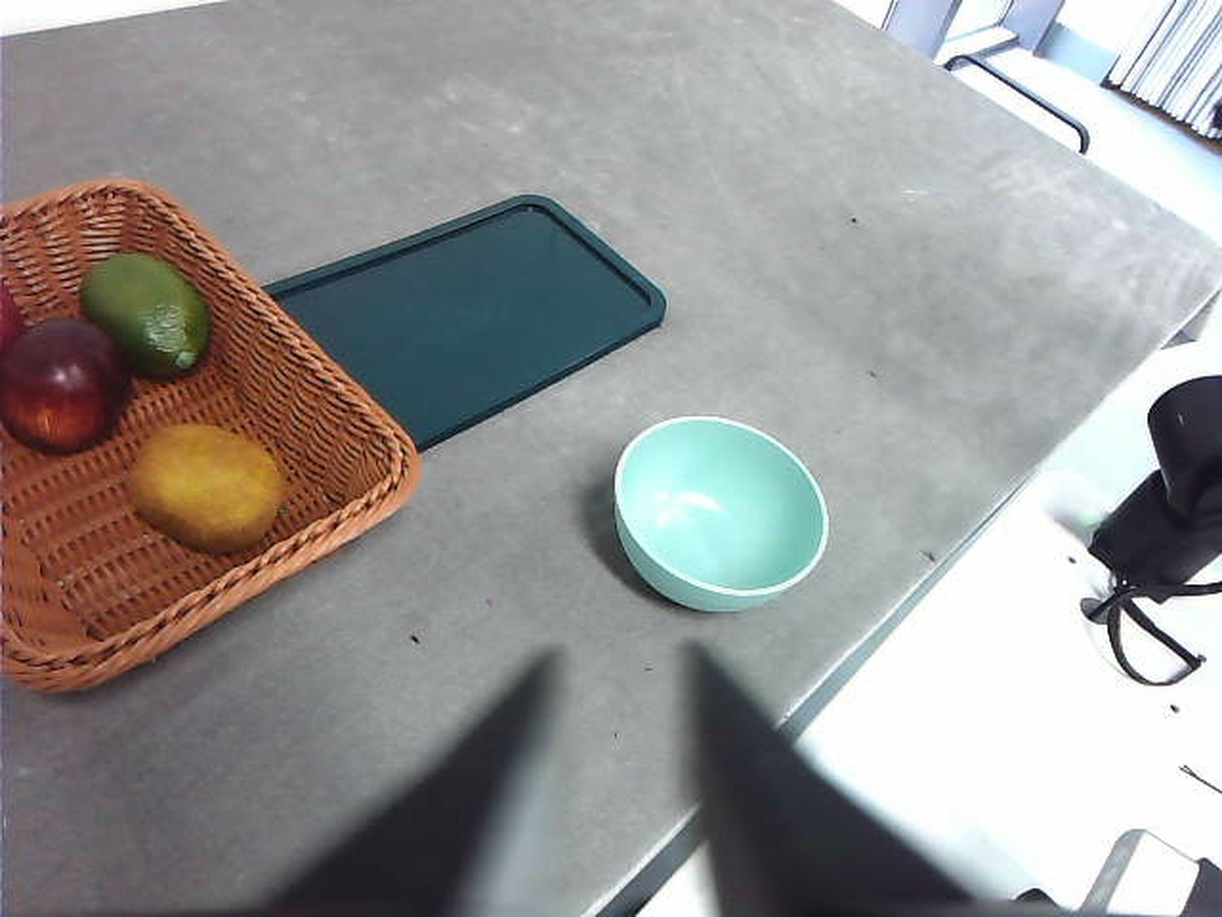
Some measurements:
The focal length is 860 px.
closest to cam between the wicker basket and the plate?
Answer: the wicker basket
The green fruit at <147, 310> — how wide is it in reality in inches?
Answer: approx. 2.0 inches
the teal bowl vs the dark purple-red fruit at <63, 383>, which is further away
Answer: the teal bowl
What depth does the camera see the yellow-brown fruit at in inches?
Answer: approx. 16.1 inches
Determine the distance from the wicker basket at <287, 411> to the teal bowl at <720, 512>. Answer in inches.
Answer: approx. 10.2 inches
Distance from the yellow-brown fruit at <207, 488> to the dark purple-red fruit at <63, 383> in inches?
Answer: approx. 3.6 inches
